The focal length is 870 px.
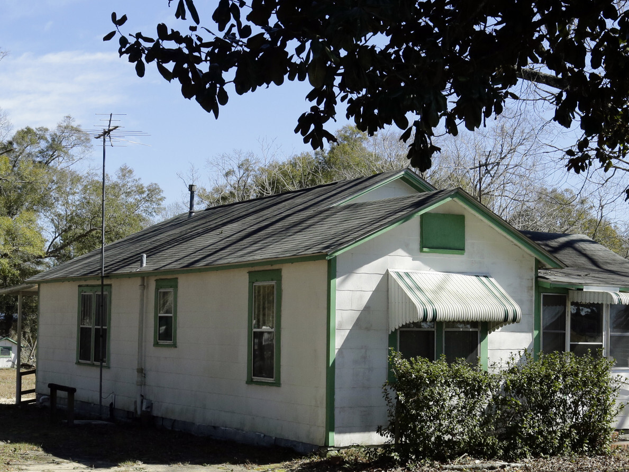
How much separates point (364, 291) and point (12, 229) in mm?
28597

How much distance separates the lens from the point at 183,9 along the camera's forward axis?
6778mm

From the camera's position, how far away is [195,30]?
6952 mm

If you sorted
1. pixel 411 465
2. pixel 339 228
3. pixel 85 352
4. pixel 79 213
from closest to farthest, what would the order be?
pixel 411 465 → pixel 339 228 → pixel 85 352 → pixel 79 213

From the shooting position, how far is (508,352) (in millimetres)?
13906

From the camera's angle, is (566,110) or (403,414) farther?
(403,414)

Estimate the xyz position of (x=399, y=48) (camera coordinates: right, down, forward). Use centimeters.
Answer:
(78, -171, 796)

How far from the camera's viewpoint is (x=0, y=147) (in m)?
42.9

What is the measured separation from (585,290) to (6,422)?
11554 mm

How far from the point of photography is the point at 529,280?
46.7 feet

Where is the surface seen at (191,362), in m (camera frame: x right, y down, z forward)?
(-2.16, 2.24, 15.46)

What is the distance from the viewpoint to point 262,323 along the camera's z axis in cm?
1357

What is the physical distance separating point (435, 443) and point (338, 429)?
4.49ft

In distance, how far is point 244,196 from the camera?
135ft

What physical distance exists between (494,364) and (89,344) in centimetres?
1028

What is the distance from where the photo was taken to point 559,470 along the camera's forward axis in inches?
449

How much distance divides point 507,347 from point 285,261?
401 centimetres

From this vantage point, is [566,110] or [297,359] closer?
[566,110]

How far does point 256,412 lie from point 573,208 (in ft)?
80.5

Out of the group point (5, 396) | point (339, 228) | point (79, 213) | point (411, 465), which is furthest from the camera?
point (79, 213)

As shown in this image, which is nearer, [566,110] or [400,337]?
[566,110]

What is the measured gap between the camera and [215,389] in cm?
1467

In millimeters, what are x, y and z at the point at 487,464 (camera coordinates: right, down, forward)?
(2371, 3137, 11664)
